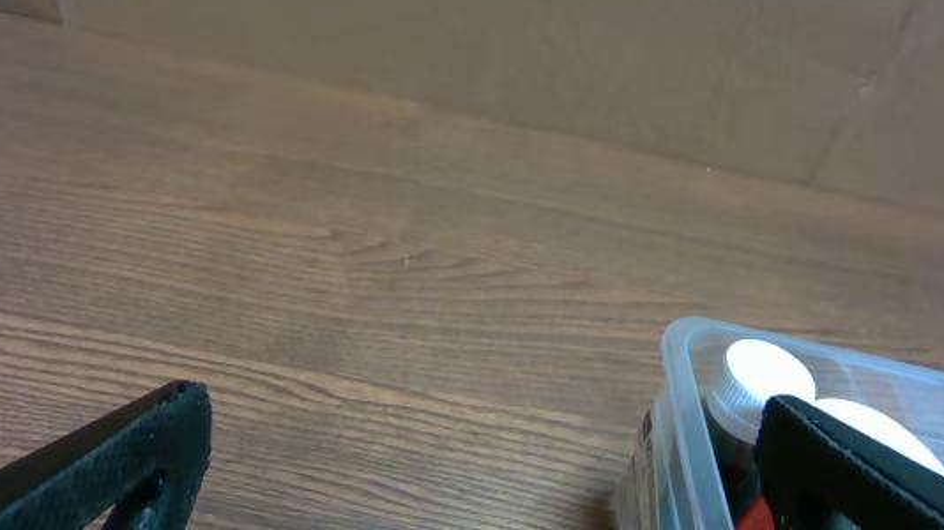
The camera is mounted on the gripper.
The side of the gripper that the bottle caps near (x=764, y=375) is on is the right.
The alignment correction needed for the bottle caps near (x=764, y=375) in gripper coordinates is 9 centimeters right and 6 centimeters down.
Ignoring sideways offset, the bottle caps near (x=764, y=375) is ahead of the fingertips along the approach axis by 7 centimeters.
